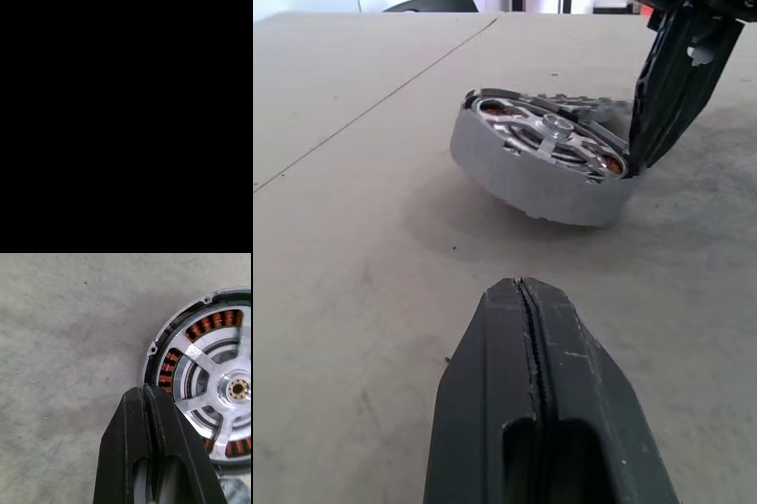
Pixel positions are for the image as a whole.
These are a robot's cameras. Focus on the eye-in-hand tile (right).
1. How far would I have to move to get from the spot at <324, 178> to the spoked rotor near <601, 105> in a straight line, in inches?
Approx. 7.1 in.
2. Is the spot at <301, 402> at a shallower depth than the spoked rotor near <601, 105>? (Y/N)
Y.
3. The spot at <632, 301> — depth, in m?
Approx. 0.166 m.
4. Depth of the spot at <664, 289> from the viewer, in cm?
Approx. 17.1 cm.
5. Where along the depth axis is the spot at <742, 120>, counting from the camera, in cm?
Approx. 28.8 cm.
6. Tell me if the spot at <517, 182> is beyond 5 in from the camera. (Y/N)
Y.
